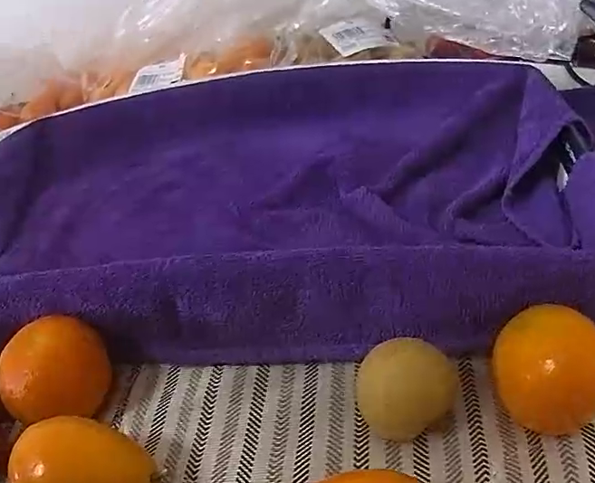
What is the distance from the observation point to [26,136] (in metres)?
0.357

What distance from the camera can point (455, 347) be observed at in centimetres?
15.6

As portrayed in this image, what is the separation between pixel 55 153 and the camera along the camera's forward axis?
1.179ft

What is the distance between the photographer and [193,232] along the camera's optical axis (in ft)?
0.801

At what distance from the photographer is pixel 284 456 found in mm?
144

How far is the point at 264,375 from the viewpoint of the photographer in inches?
6.75

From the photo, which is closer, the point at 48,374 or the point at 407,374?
the point at 407,374

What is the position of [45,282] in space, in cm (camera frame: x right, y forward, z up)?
(-8.7, 17.9, -0.9)

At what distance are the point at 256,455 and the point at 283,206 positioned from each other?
0.123 m

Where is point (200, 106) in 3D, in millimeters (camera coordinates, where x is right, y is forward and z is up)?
(-61, 347, 88)

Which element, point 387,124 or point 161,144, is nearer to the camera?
point 387,124

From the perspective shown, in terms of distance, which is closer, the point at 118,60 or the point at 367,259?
the point at 367,259

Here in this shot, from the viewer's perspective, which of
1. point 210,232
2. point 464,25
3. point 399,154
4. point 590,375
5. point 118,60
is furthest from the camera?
point 118,60

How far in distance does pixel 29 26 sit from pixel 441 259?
21.16 inches

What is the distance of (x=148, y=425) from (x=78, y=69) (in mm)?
445

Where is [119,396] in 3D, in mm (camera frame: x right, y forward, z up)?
(-61, 176, -49)

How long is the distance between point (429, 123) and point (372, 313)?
170mm

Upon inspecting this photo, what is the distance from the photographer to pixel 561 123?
8.81 inches

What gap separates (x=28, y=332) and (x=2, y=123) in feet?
1.109

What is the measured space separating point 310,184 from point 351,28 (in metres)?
0.200

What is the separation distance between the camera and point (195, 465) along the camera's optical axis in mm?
147

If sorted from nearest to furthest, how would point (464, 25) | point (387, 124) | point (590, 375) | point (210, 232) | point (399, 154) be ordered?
point (590, 375) < point (210, 232) < point (399, 154) < point (387, 124) < point (464, 25)

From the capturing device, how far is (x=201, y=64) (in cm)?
41.5
